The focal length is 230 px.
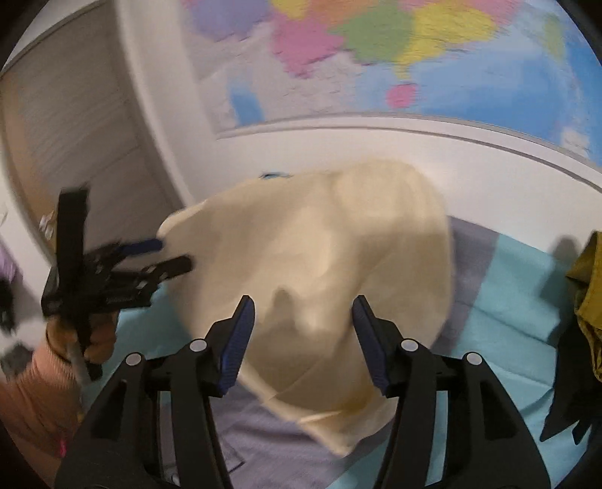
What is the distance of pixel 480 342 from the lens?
0.144 metres

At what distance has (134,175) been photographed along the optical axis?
860 millimetres

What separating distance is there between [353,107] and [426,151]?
9.8 cm

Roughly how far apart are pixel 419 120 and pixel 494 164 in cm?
9.0

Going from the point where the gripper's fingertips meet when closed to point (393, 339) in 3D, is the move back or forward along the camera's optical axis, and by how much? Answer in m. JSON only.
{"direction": "back", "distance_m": 0.049}

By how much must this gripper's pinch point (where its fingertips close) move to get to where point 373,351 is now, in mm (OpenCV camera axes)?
(27, 7, -48)

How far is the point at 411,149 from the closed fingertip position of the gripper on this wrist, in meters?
0.204

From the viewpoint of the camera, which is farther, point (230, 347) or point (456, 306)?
point (456, 306)

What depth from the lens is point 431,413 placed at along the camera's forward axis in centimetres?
4.2

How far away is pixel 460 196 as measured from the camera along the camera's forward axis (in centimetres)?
20.7

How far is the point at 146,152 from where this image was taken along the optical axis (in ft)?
2.787

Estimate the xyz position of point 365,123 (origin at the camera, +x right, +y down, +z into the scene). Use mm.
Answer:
(74, -140, 240)

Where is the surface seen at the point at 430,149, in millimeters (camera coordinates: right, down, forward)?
(135, -99, 203)

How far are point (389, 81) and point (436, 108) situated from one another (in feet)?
0.187

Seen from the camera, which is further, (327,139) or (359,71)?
(327,139)

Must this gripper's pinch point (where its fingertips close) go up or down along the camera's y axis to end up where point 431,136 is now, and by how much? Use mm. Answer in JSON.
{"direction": "up", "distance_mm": 146}

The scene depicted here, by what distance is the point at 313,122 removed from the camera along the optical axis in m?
0.293

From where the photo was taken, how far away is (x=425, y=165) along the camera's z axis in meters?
0.218

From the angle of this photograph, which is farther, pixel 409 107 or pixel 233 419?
pixel 409 107

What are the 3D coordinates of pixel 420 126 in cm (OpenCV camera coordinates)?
(12.2, -12.1, 19.5)

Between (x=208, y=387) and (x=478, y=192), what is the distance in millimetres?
270

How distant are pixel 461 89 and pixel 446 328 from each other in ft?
0.714

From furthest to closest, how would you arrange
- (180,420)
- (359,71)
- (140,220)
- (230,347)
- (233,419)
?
(140,220) → (359,71) → (233,419) → (230,347) → (180,420)

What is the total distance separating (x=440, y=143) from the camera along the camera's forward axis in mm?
190

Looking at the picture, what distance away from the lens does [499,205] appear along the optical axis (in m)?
0.174

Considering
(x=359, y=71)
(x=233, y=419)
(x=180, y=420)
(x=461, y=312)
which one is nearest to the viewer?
(x=180, y=420)

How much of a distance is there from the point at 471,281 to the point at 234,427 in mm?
229
